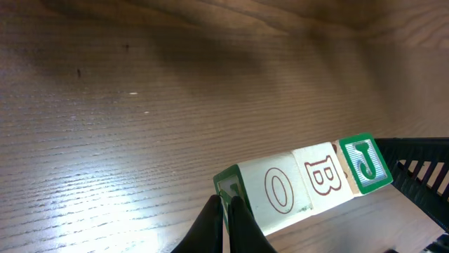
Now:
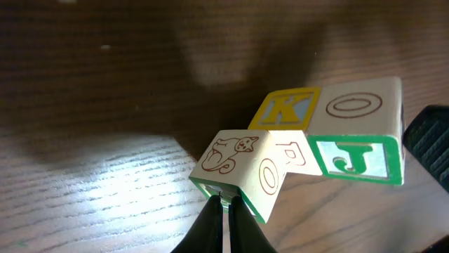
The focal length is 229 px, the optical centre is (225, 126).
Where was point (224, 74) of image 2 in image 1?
[203, 124]
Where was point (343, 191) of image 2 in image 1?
hidden
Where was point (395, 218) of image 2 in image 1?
[335, 227]
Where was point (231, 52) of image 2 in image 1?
[207, 113]
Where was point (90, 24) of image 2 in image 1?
[140, 103]
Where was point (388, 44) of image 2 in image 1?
[298, 105]
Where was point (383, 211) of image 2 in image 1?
[323, 220]
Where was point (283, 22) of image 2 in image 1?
[234, 97]
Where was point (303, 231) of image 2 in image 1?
hidden
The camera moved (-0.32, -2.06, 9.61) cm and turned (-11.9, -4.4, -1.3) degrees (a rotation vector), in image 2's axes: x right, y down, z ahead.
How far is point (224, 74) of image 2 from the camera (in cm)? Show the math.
Same point in image 1: (203, 124)
Lens distortion: small
With the camera's turn undone = (203, 124) rotated by (11.9, 4.4, 1.3) degrees = (221, 75)
Shift in x = 221 - 224 = -3 px, too small to triangulate
Depth: about 11.2 cm
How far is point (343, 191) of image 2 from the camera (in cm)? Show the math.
Same point in image 1: hidden, so can't triangulate
Depth: about 19.2 cm
